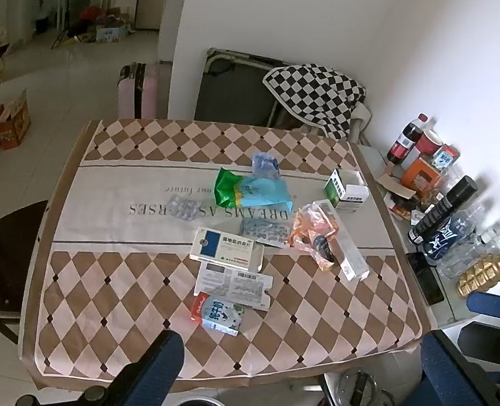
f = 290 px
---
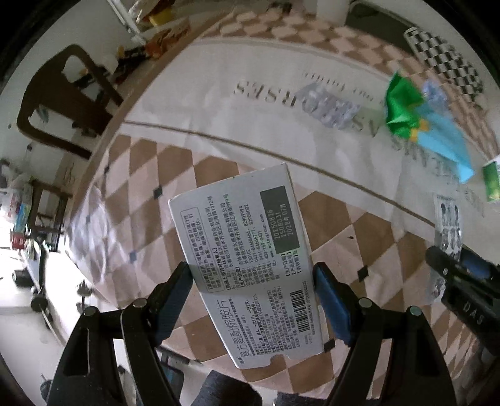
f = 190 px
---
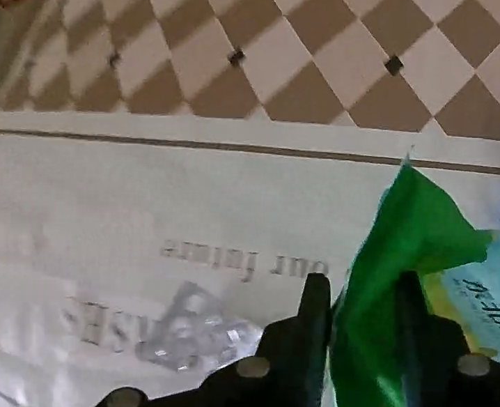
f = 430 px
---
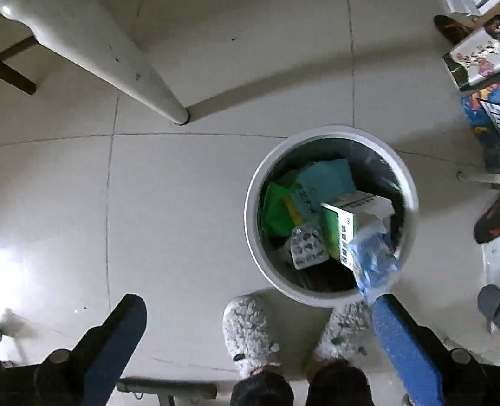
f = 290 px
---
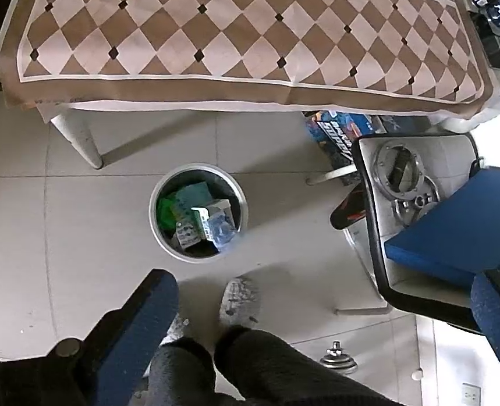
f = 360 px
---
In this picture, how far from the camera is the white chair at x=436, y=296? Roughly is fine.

67 centimetres

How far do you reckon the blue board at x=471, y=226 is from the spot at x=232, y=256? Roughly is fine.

75 centimetres

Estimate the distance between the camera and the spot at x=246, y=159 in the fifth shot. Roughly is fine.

125 centimetres

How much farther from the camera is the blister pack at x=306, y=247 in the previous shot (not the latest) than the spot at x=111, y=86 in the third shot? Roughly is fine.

6 centimetres

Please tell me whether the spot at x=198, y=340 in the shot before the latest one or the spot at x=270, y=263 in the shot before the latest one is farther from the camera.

The spot at x=198, y=340 in the shot before the latest one

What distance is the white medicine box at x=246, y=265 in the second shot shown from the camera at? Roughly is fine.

10 centimetres

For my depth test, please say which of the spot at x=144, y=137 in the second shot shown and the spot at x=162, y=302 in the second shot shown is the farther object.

The spot at x=144, y=137 in the second shot shown

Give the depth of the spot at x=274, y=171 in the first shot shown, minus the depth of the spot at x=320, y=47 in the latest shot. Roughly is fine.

34 centimetres

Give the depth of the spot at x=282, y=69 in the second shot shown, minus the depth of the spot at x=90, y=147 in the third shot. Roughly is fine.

-13 centimetres

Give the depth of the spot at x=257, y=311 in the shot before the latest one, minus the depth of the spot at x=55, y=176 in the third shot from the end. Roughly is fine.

25 centimetres

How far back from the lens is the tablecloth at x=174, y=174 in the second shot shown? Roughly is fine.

20 centimetres

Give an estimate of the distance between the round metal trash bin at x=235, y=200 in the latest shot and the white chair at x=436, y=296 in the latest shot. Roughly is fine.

56 centimetres

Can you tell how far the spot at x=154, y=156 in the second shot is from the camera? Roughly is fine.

21 centimetres

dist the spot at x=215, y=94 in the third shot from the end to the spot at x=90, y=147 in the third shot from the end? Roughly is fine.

12 centimetres

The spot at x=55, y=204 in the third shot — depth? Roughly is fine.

35 centimetres

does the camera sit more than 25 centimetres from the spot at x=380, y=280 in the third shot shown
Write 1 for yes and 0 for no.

0

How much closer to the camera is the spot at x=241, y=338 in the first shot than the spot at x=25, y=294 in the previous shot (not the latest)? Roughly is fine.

18 centimetres

